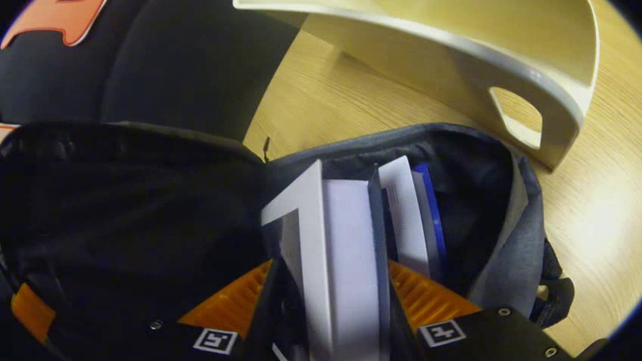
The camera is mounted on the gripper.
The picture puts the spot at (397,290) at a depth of 91mm.
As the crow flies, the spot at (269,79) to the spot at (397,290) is 482mm.
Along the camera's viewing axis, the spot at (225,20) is 322mm out.
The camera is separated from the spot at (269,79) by 451mm.
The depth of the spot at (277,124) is 409mm.
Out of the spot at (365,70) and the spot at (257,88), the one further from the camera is the spot at (257,88).
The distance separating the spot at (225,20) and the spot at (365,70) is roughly 291mm.
